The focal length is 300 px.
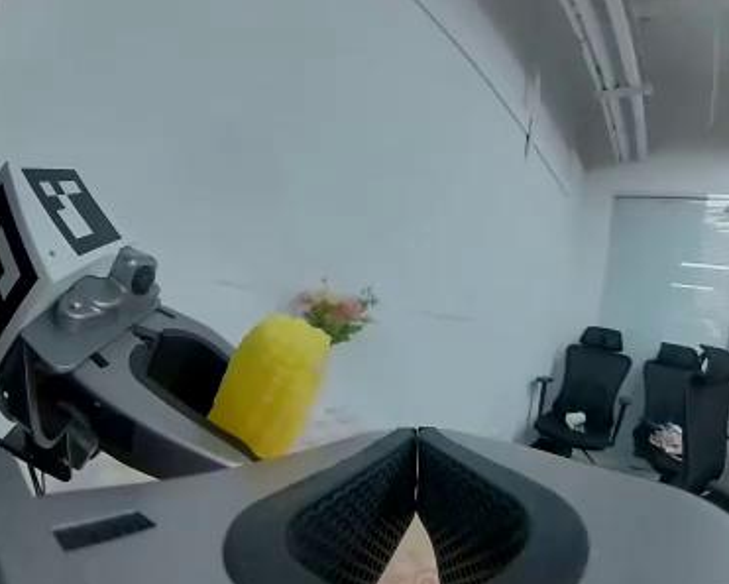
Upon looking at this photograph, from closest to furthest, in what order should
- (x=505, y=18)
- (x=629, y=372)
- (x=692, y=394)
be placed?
(x=692, y=394) → (x=505, y=18) → (x=629, y=372)

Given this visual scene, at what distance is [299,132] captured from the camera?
0.664 metres

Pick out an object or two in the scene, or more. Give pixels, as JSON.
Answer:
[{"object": "corn cob", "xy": [268, 386]}]

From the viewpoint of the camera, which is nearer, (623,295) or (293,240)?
(293,240)

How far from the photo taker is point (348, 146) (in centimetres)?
74.2

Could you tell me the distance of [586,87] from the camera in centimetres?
164.2

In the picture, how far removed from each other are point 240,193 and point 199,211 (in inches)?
3.67

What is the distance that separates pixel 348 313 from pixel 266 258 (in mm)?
222

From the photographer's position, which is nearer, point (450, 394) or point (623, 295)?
point (450, 394)

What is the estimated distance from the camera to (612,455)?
1479mm

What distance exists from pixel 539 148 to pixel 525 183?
0.287m

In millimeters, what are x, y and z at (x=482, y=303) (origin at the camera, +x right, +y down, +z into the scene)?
(498, 54, 1194)

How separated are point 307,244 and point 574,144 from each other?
2138mm

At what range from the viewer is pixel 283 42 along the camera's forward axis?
591 mm

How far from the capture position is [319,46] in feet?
2.100

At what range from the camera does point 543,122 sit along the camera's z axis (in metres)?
1.349

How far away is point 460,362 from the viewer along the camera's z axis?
115.8cm

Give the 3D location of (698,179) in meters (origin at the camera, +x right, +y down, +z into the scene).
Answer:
(2.332, -0.800, 1.198)
